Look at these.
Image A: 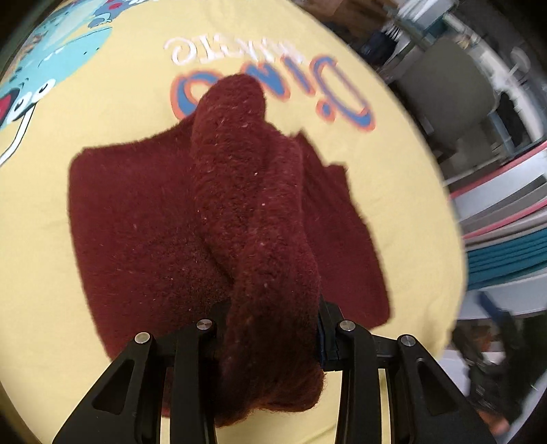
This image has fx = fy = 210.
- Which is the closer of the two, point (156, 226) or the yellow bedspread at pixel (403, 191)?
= point (156, 226)
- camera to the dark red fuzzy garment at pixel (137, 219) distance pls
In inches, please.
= 5.3
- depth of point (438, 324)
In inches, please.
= 10.0
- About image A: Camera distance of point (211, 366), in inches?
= 2.5
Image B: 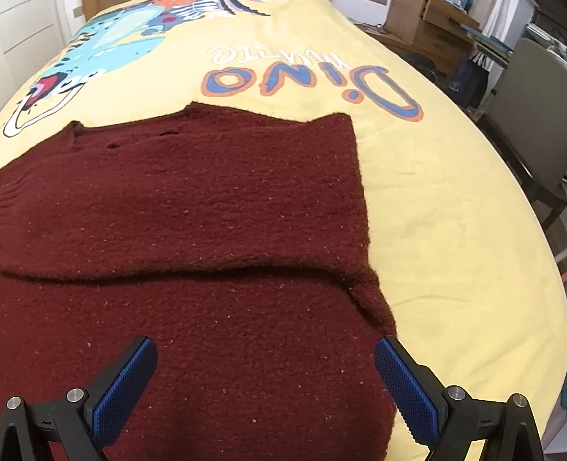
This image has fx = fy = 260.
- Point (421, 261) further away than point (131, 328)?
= yes
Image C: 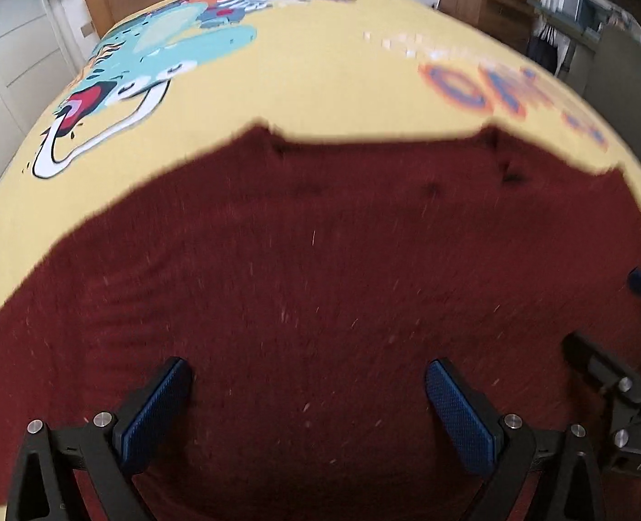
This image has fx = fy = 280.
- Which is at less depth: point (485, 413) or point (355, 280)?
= point (485, 413)
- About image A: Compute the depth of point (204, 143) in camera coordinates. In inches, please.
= 4.9
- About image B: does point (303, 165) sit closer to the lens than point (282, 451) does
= no
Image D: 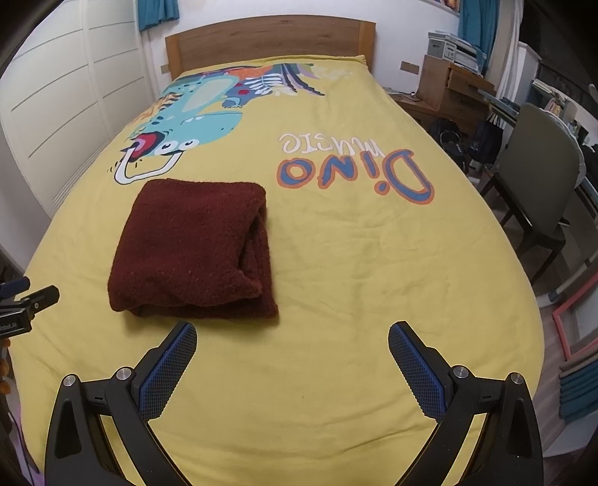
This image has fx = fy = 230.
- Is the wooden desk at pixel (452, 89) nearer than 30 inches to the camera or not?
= no
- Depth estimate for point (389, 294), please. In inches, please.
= 12.0
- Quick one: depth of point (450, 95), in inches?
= 41.3
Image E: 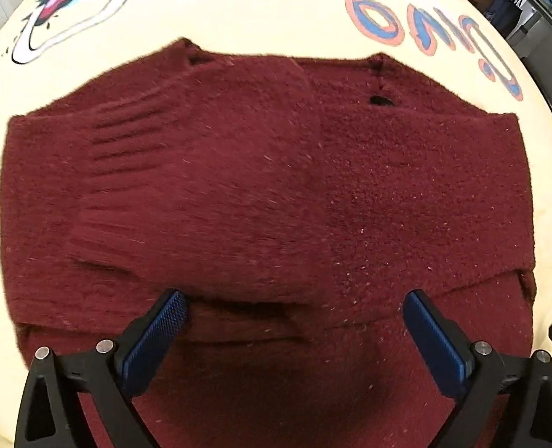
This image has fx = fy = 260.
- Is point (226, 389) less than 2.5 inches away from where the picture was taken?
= no
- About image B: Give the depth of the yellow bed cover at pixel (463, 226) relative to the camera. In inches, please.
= 9.2
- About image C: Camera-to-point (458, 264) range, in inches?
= 5.1
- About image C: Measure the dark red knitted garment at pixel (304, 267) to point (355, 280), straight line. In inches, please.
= 1.0
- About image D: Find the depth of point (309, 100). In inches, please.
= 30.9
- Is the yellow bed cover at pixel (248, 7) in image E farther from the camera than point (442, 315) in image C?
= yes
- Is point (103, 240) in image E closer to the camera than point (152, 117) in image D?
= yes
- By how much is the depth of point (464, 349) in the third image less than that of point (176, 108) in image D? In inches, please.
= 27.5
